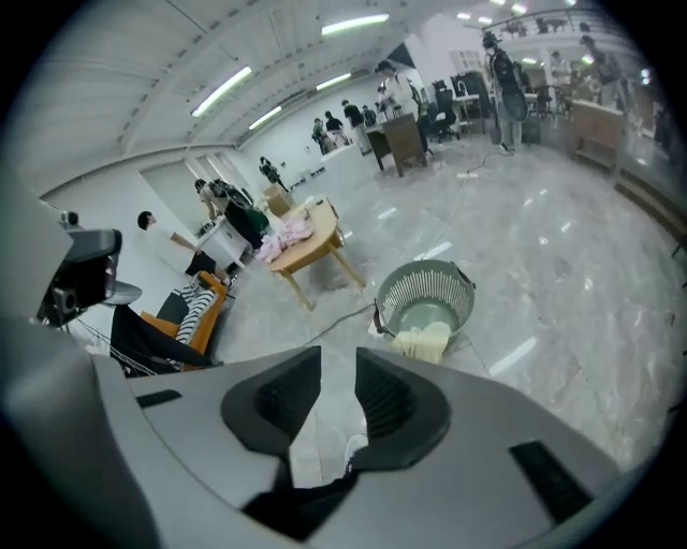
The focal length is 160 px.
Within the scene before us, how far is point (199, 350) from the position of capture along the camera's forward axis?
4.014ft

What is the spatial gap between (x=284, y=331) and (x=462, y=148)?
3471 mm

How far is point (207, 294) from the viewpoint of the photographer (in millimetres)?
1555

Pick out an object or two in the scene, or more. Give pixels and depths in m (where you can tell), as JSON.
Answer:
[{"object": "cream cloth", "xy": [420, 342]}, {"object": "green slatted basket", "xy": [399, 292], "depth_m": 0.738}]

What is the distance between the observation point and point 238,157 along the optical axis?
416.1 centimetres

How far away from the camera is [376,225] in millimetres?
1524

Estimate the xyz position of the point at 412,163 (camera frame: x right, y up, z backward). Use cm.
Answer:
(116.3, 173.9, -221.0)

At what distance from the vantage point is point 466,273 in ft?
2.616

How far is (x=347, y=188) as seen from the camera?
109.40 inches

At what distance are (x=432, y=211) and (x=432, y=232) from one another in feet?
0.957

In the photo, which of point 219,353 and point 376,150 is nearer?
point 219,353

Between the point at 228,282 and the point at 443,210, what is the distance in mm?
2925

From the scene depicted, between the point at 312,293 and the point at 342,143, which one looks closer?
the point at 312,293

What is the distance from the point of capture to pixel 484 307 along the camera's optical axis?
640mm

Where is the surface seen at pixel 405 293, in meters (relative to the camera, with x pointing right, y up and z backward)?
(0.315, -0.105, -0.755)

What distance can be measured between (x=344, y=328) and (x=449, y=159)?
2.616 meters

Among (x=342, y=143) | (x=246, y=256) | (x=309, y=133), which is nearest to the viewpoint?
(x=246, y=256)

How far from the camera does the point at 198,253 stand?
1780 millimetres
